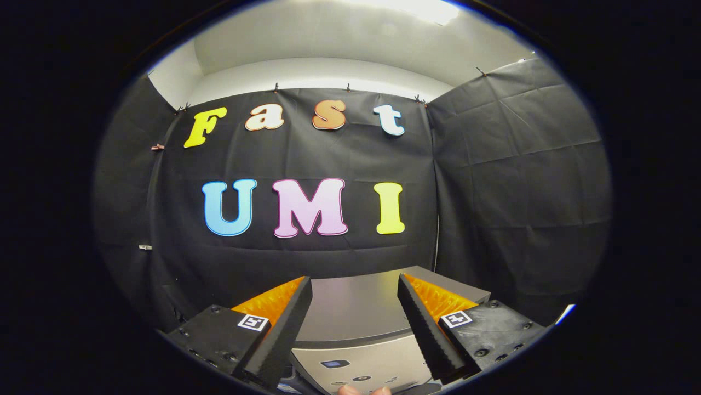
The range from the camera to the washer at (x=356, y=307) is 301 mm.
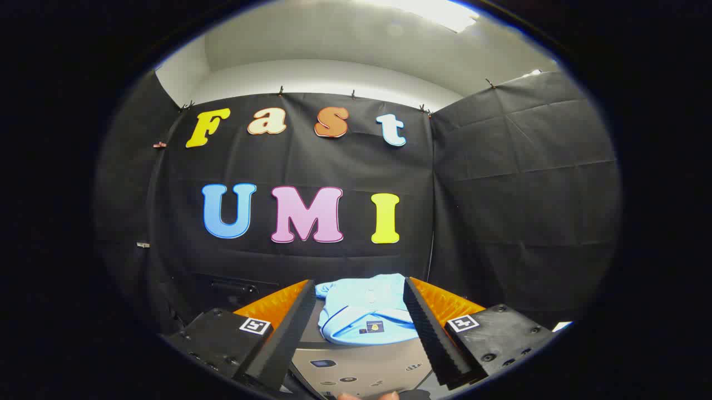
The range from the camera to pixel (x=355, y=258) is 892 mm.
